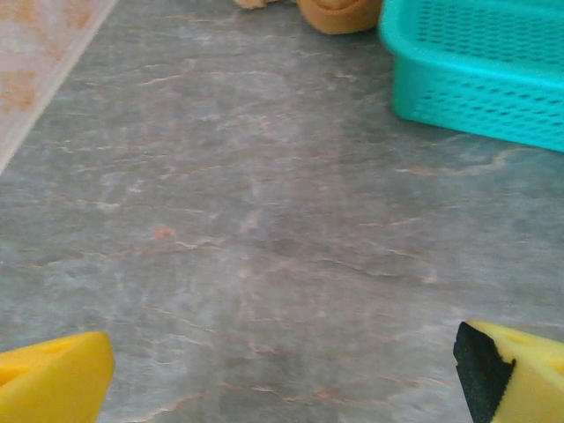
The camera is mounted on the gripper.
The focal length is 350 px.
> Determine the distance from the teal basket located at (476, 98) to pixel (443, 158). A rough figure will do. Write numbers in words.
seven centimetres
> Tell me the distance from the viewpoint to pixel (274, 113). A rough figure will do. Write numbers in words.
thirty-five centimetres
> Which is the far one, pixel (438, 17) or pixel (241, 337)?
pixel (438, 17)
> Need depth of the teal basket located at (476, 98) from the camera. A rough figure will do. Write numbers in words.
twenty-seven centimetres
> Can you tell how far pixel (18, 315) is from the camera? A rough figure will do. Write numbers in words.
twenty-seven centimetres
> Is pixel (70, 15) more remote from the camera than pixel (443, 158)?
yes
